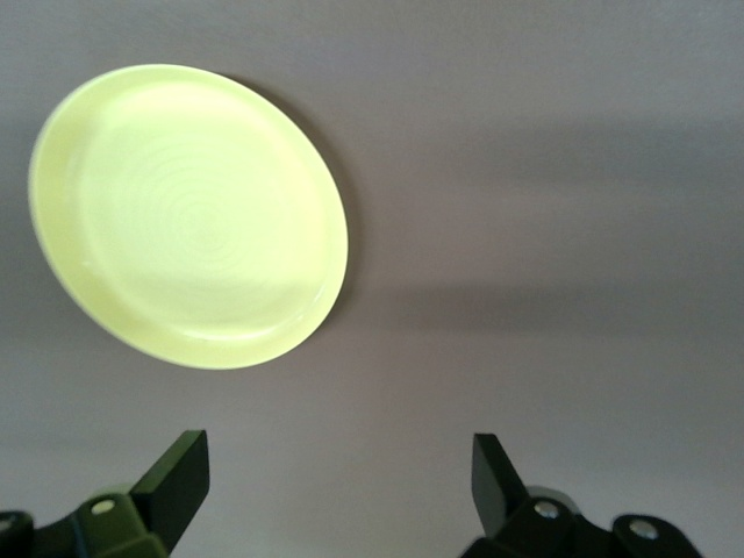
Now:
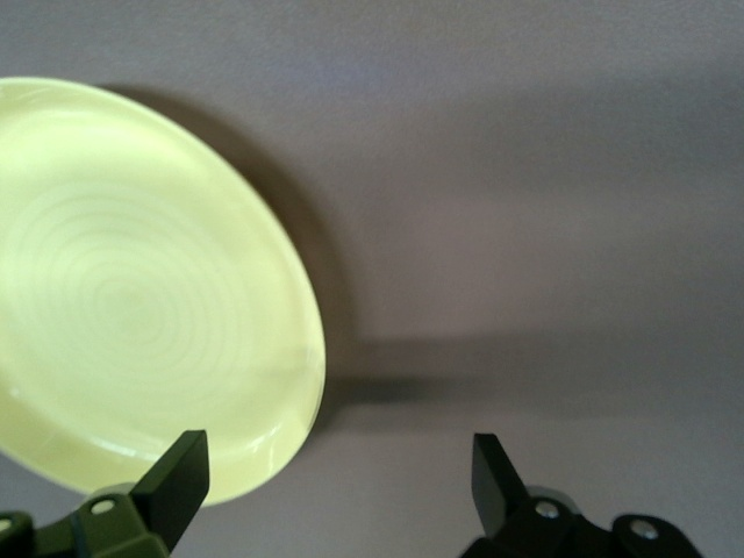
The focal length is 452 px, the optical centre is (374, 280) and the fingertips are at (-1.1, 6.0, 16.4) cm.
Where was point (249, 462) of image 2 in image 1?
[268, 343]
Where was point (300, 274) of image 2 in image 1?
[338, 216]
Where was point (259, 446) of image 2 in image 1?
[279, 333]
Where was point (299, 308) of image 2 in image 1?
[331, 240]
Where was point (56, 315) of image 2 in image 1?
[146, 224]
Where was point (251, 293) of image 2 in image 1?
[298, 224]
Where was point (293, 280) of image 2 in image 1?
[331, 220]
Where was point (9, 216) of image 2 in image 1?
[128, 151]
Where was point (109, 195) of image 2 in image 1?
[206, 145]
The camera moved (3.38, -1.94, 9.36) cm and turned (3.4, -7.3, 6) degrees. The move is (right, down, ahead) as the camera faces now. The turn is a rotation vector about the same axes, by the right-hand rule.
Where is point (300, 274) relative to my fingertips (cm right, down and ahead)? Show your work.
Match in image 1: (338, 216)
Lens distortion: small
With the camera's turn undone = (338, 216) rotated by (-3.4, 7.3, -6) degrees = (391, 244)
Parallax in x = 391 - 300 = 91 px
Pixels from centre = 391 - 374 = 17 px
Depth = (focal length × move right - pixels from centre × move ahead) / parallax = (452 × 3.38 - 17 × 9.36) / 91 = (1527.76 - 159.12) / 91 = 1368.64 / 91 = 15.0 cm
Right of the camera = (x - centre x) × depth / focal length = (300 - 374) × 15.0 / 452 = -2.5 cm
Down from the camera = (y - centre y) × depth / focal length = (274 - 280) × 15.0 / 452 = -0.2 cm
Offset = (right, down, depth) - fingertips = (-2.5, -0.2, 15.0) - (-1.1, 6.0, 16.4) = (-1.4, -6.2, -1.4) cm
Between the fingers? no
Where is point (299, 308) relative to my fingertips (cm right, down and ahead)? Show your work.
Match in image 1: (331, 240)
Lens distortion: small
With the camera's turn undone = (331, 240) rotated by (-3.4, 7.3, -6) degrees = (386, 269)
Parallax in x = 386 - 299 = 87 px
Pixels from centre = 386 - 374 = 12 px
Depth = (focal length × move right - pixels from centre × move ahead) / parallax = (452 × 3.38 - 12 × 9.36) / 87 = (1527.76 - 112.32) / 87 = 1415.44 / 87 = 16.3 cm
Right of the camera = (x - centre x) × depth / focal length = (299 - 374) × 16.3 / 452 = -2.7 cm
Down from the camera = (y - centre y) × depth / focal length = (308 - 280) × 16.3 / 452 = 1.0 cm
Offset = (right, down, depth) - fingertips = (-2.7, 1.0, 16.3) - (-1.1, 6.0, 16.4) = (-1.6, -5.0, -0.1) cm
Between the fingers? no
